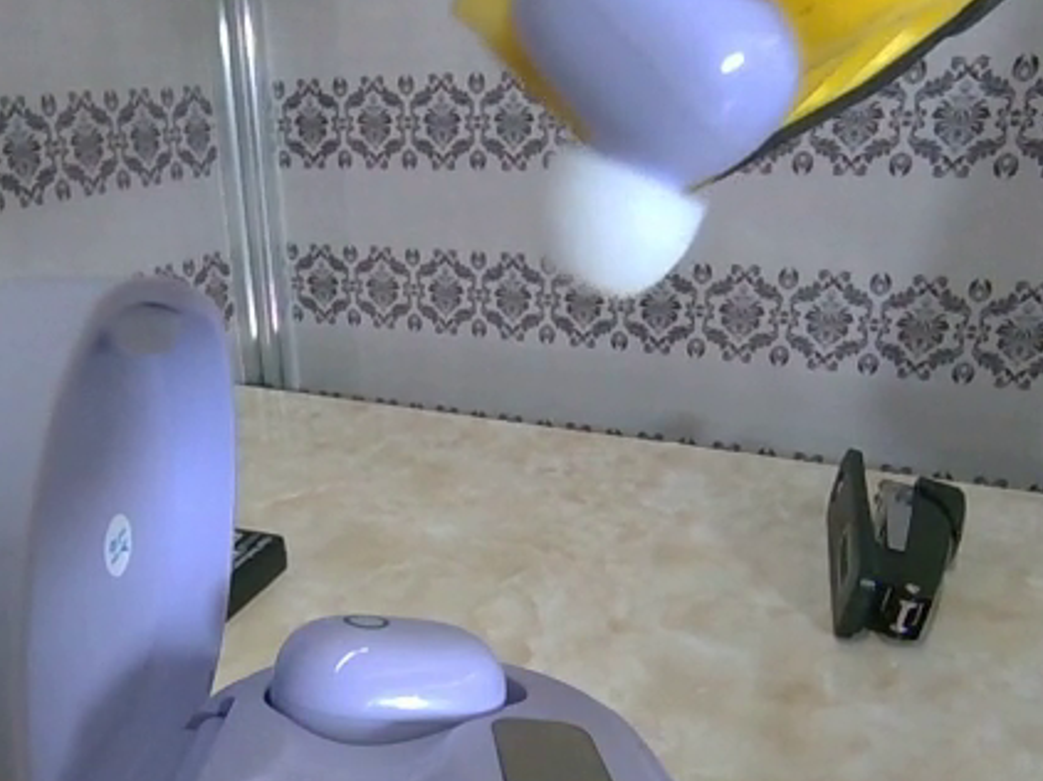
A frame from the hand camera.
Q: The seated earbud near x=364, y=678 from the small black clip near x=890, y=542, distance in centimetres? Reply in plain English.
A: Just about 46 centimetres.
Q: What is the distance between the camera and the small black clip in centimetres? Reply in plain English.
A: 47 centimetres from the camera.
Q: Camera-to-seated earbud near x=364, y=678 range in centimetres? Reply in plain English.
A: I'd estimate 8 centimetres.
